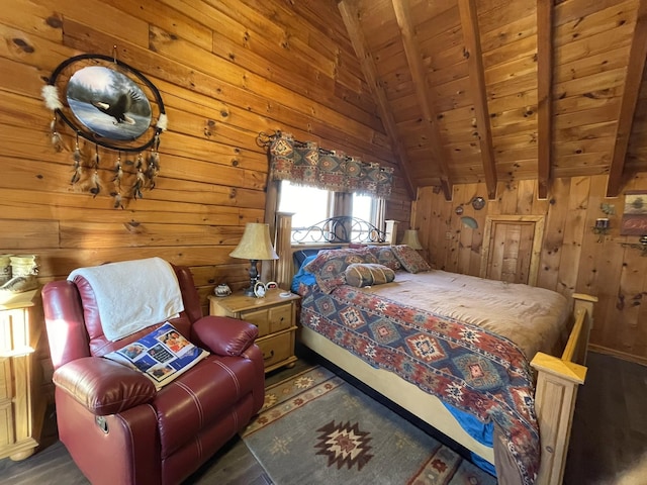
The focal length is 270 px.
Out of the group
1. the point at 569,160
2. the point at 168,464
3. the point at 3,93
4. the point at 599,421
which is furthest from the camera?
the point at 569,160

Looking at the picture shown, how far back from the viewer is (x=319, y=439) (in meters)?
1.64

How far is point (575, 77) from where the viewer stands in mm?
2496

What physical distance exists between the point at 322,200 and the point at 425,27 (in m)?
2.08

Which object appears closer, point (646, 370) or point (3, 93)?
point (3, 93)

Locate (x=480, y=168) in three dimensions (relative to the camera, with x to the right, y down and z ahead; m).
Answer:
(2.14, -1.01, 3.64)

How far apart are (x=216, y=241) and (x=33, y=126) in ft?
4.23

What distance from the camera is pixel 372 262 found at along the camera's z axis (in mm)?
2832

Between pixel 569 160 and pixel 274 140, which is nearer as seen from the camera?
pixel 274 140

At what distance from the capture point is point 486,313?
1.77 meters

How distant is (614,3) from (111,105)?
3773 millimetres

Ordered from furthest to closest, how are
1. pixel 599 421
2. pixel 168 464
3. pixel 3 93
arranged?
1. pixel 599 421
2. pixel 3 93
3. pixel 168 464

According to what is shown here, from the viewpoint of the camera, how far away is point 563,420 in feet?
3.66

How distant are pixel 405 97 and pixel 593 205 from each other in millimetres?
2525

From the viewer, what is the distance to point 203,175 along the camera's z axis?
87.7 inches

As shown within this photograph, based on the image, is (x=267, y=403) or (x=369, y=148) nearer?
(x=267, y=403)

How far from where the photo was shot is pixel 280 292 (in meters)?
2.47

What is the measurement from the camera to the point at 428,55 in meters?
2.93

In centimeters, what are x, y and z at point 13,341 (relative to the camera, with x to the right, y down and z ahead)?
(-154, 49, 133)

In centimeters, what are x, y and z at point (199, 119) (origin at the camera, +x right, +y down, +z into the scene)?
(-100, -99, 216)

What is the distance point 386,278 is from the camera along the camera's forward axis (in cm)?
249

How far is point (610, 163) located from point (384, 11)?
114 inches

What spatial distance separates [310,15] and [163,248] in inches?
108
